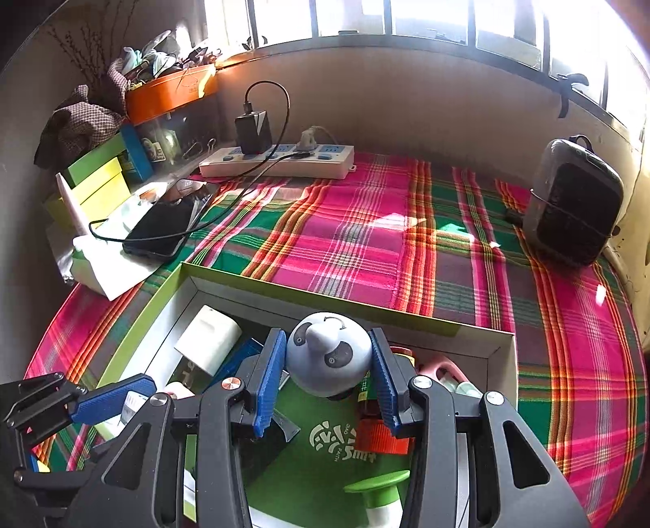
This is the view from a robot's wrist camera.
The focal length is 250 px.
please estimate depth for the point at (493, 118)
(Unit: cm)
27.8

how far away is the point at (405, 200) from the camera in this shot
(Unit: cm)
27.7

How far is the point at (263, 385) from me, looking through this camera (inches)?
3.1

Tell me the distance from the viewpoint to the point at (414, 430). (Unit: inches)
2.5

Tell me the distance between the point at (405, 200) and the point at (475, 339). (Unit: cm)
19.7

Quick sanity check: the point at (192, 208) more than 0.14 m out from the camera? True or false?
True

